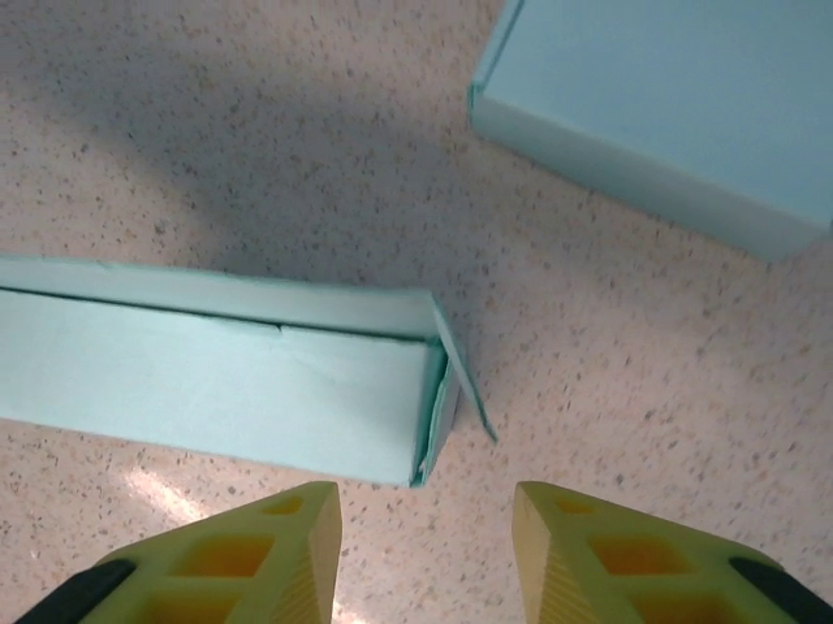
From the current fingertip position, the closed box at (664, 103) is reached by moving 0.09 m right, 0.06 m up and 0.14 m forward.
